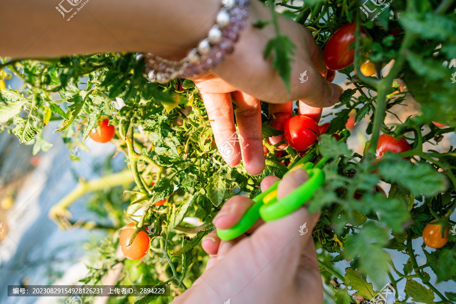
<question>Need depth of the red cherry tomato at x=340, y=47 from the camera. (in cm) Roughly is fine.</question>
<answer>About 24 cm from the camera.</answer>
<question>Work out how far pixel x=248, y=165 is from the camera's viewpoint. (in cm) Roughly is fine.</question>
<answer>The depth is 29 cm.</answer>
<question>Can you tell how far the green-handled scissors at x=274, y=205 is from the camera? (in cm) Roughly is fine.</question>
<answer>Looks like 19 cm.</answer>
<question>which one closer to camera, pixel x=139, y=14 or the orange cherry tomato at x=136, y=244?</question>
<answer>Pretty sure it's pixel x=139, y=14.</answer>
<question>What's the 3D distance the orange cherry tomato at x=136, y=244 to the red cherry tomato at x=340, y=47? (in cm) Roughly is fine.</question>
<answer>They're about 24 cm apart.</answer>
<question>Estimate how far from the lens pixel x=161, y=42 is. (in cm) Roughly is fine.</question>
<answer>Its depth is about 23 cm.</answer>
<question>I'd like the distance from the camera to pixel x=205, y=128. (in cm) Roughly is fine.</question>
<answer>It's roughly 30 cm from the lens.</answer>
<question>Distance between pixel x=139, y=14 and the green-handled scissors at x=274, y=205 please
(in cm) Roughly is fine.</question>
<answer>My estimate is 14 cm.</answer>
